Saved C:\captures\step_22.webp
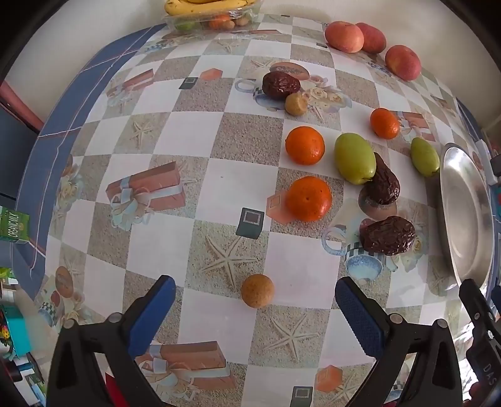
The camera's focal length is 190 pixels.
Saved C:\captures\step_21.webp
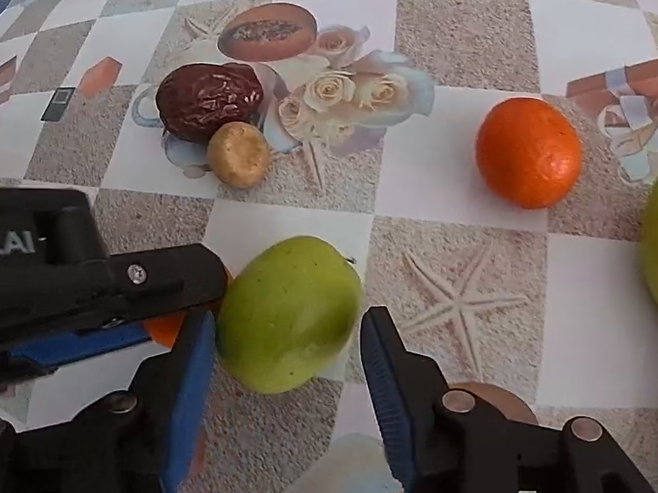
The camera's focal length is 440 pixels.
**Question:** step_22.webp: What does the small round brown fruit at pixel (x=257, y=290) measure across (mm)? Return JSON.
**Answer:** {"answer_mm": 26}

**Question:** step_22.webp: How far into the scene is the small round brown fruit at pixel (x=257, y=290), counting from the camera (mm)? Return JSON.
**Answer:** {"answer_mm": 133}

